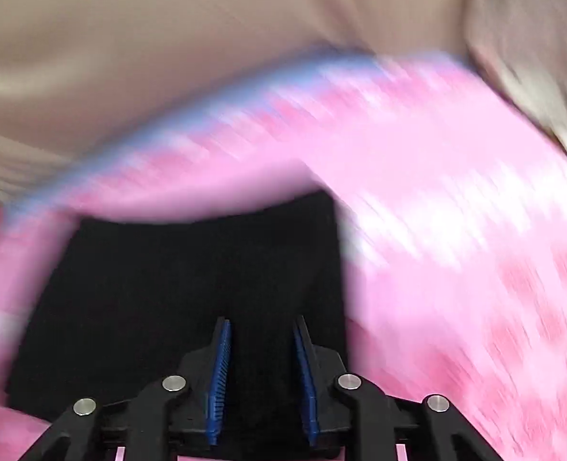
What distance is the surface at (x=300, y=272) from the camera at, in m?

About 0.199 m.

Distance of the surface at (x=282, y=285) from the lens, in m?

0.194 m, roughly.

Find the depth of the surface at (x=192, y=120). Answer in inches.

About 20.3 in from the camera.

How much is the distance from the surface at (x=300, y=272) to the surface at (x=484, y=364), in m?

Estimated: 0.134 m.

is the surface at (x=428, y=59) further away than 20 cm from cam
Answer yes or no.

Yes.

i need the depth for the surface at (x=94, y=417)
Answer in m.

0.054 m or so.

